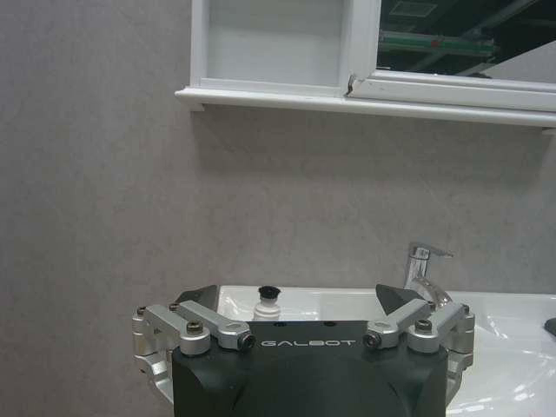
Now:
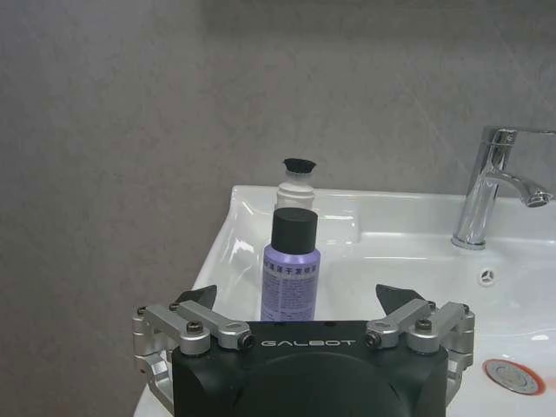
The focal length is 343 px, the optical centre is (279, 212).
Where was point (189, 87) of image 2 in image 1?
[188, 211]
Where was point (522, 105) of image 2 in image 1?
[441, 221]
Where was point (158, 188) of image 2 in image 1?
[158, 287]
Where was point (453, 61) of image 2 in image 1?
[387, 191]
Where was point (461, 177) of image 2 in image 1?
[400, 275]
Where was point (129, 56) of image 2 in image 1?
[142, 189]
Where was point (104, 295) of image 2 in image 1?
[104, 378]
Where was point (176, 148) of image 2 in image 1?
[175, 256]
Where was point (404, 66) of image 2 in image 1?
[351, 195]
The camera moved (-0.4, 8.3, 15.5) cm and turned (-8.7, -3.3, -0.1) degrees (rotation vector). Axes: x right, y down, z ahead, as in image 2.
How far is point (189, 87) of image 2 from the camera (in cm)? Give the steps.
Match in image 1: (188, 211)
Lens distortion: small
Corrected for the turn = (188, 211) rotated by (8.7, 3.3, 0.1) degrees = (208, 159)
Disparity in y = 159 - 87 = 72 px
Pixels from centre = 159 - 212 = -53 px
Depth = (focal length · move down - pixels from centre · move ahead) / disparity = (343 · 8.3 - (-53) · 15.5) / 72 = (2846.9 - (-821.5)) / 72 = 3668.4 / 72 = 51.0 cm
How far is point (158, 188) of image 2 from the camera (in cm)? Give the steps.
Match in image 1: (158, 287)
Lens distortion: small
Corrected for the turn = (158, 287) rotated by (8.7, 3.3, 0.1) degrees = (182, 233)
Disparity in y = 233 - 188 = 45 px
Pixels from centre = 233 - 212 = 21 px
Depth = (focal length · move down - pixels from centre · move ahead) / disparity = (343 · 8.3 - 21 · 15.5) / 45 = (2846.9 - 325.5) / 45 = 2521.4 / 45 = 56.0 cm
